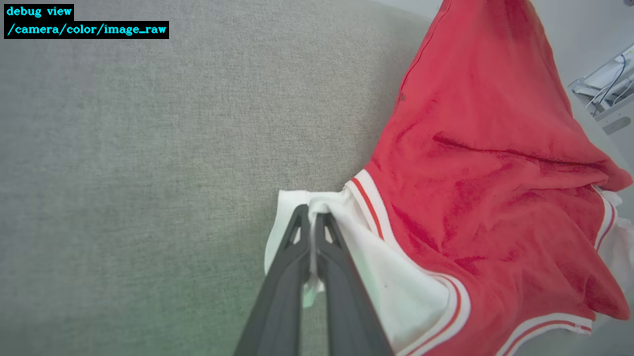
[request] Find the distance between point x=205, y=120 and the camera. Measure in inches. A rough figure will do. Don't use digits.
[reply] six inches
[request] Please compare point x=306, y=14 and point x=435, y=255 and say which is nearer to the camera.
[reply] point x=435, y=255
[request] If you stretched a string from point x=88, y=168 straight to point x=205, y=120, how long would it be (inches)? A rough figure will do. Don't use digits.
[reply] three inches
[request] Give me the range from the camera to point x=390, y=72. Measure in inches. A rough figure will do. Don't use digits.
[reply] nine inches
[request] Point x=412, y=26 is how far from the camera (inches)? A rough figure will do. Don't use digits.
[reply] eleven inches
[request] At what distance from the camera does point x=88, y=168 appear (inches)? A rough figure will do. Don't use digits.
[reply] five inches
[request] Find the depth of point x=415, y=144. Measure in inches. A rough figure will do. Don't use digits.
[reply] seven inches
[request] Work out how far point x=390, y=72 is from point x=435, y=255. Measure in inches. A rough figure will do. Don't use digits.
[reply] seven inches
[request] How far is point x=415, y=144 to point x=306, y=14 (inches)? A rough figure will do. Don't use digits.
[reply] seven inches
